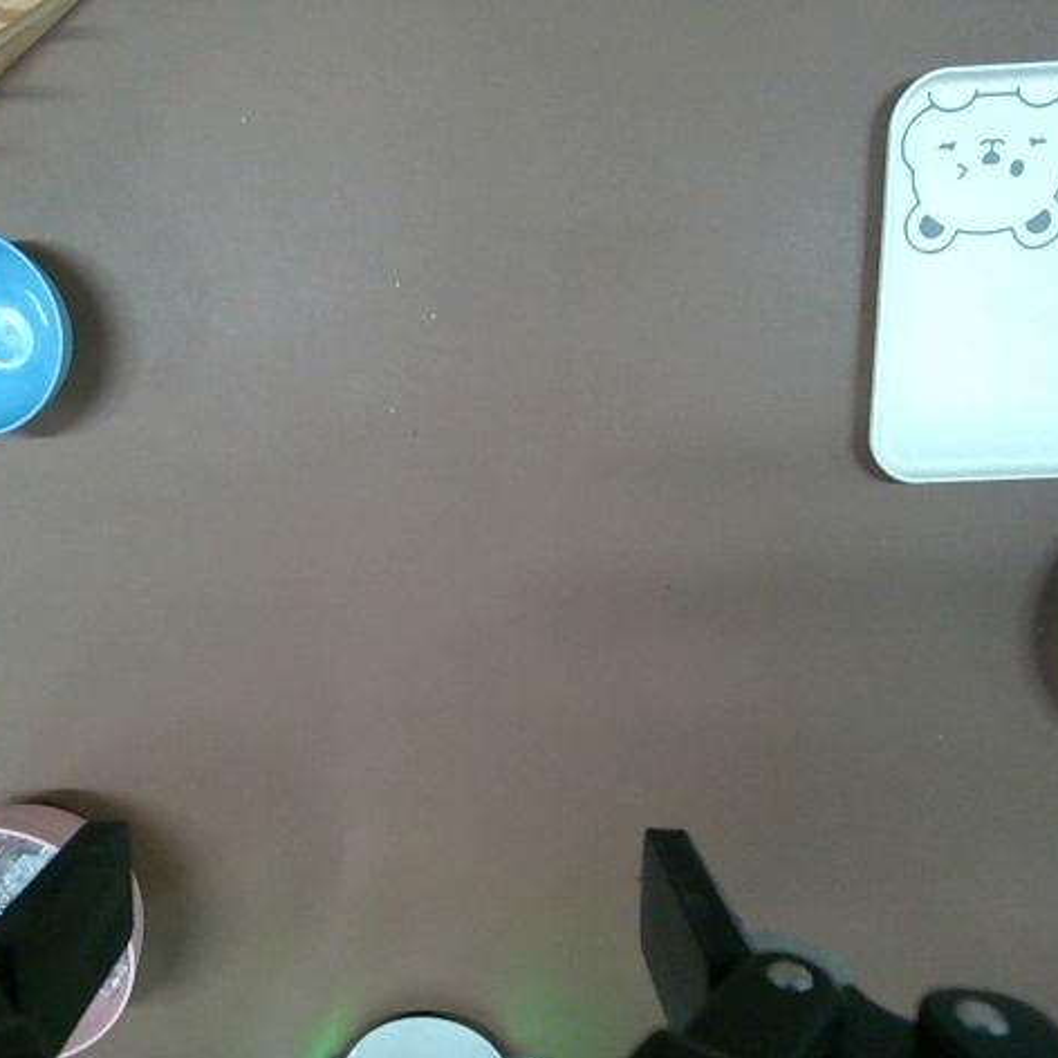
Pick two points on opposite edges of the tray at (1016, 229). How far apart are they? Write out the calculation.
Physical size ≈ 26.8 cm
Edge pixels: (1012, 66), (1012, 476)
Size in pixels = 476 - 66 = 410 px
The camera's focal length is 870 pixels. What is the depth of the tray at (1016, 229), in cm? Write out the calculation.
Distance = focal length · physical size / size in pixels = 870 · 26.8 / 410 = 56.9 cm
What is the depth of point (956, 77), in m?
0.557
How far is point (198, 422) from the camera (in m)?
0.623
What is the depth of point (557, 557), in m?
0.635
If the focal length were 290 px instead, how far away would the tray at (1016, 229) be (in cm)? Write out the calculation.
Distance = focal length · physical size / size in pixels = 290 · 26.8 / 410 = 19.0 cm
